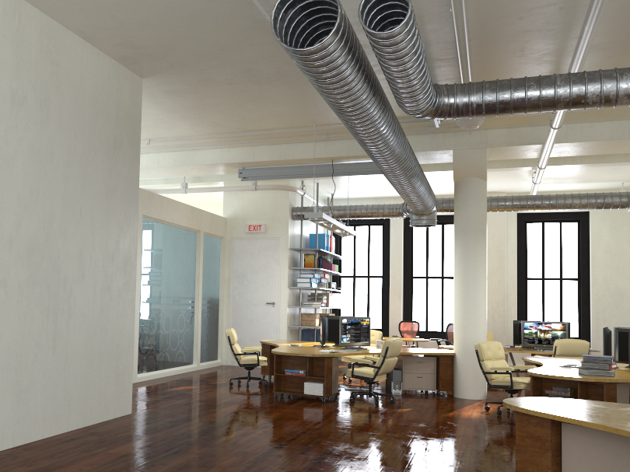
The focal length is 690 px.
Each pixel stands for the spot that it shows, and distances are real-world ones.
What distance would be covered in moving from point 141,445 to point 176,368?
711 cm

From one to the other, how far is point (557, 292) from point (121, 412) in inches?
804

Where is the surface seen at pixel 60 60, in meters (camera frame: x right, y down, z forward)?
(-2.73, -1.91, 7.15)

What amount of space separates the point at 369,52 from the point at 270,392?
5.86 meters

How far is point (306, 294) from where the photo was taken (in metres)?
17.7

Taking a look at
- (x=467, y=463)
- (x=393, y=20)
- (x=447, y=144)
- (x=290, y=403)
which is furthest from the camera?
(x=447, y=144)

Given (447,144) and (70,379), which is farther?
(447,144)

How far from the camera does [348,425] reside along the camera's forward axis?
872 cm

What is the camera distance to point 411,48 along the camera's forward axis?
5.51 meters

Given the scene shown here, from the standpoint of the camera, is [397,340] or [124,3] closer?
[124,3]

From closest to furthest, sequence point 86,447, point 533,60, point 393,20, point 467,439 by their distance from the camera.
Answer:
point 393,20 < point 86,447 < point 467,439 < point 533,60

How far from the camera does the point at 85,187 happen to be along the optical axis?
762 cm

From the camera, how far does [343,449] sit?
284 inches

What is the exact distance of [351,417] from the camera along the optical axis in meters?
9.34

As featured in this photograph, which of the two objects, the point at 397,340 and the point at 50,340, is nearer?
the point at 50,340

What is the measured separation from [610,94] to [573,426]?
309 cm

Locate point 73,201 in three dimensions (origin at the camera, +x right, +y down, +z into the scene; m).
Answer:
(-2.66, -0.39, 7.36)

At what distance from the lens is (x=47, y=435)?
6.81m

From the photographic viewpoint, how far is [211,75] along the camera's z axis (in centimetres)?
900

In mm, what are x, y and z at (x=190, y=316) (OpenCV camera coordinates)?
(-2636, 1708, 14475)

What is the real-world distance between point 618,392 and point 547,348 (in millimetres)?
5455

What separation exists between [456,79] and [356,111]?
10.2ft

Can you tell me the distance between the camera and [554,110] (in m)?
7.10
